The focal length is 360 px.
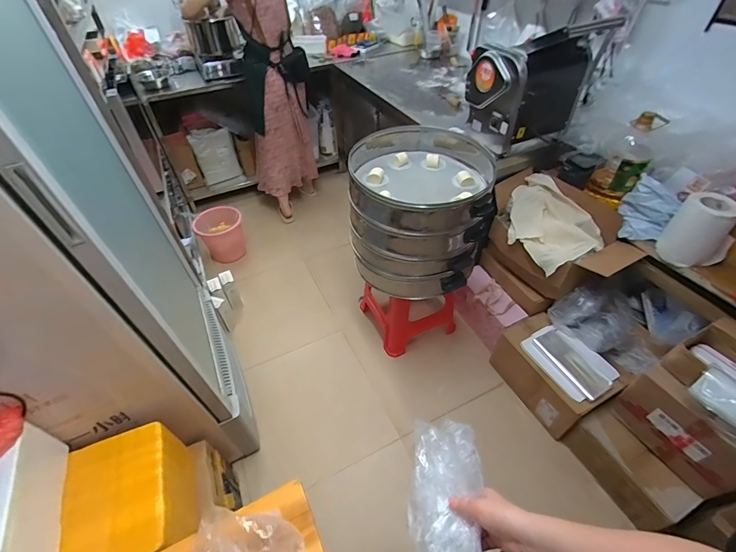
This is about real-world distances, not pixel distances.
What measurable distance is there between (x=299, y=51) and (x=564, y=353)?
1.957 meters

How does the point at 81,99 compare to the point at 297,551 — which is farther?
the point at 81,99

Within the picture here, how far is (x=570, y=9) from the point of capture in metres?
1.560

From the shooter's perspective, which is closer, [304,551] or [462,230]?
[304,551]

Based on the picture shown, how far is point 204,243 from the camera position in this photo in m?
2.199

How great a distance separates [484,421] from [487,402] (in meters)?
0.093

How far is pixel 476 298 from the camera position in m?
1.688

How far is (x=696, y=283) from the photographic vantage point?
1.130m

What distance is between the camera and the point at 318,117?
2592 mm

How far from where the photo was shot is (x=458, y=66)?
2.265m

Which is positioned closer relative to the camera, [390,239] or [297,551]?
[297,551]

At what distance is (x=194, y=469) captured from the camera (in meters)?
1.080

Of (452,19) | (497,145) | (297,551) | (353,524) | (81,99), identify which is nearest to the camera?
(297,551)

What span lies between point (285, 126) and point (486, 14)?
4.260 ft

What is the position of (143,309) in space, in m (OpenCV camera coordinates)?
(-0.486, 0.072, 0.772)

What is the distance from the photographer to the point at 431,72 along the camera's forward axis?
6.852ft

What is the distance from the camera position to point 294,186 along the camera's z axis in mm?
2524

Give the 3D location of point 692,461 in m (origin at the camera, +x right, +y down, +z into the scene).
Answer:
(0.975, 0.556, 1.073)

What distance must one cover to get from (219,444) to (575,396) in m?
1.283

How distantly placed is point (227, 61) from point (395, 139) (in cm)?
134.5

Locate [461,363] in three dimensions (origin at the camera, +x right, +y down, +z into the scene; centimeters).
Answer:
(45.2, 42.3, 173.3)

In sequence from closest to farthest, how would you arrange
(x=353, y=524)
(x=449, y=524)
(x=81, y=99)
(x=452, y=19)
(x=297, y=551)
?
(x=449, y=524)
(x=297, y=551)
(x=81, y=99)
(x=353, y=524)
(x=452, y=19)

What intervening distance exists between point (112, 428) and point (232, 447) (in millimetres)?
445
